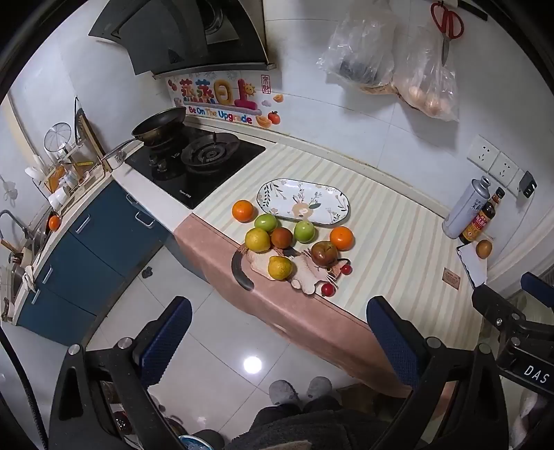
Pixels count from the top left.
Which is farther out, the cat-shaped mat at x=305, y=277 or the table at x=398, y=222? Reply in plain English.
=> As for the cat-shaped mat at x=305, y=277 and the table at x=398, y=222, the farther away is the table.
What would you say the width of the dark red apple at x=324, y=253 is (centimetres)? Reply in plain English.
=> The real-world width of the dark red apple at x=324, y=253 is close to 6.7 centimetres.
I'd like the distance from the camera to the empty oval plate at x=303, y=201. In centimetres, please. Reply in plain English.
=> In camera coordinates, the empty oval plate at x=303, y=201 has a depth of 65.2 centimetres.
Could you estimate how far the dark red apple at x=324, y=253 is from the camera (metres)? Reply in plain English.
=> The depth of the dark red apple at x=324, y=253 is 0.499 metres.
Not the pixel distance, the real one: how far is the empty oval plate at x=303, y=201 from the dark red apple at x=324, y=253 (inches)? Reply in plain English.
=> The empty oval plate at x=303, y=201 and the dark red apple at x=324, y=253 sit about 8.5 inches from each other.
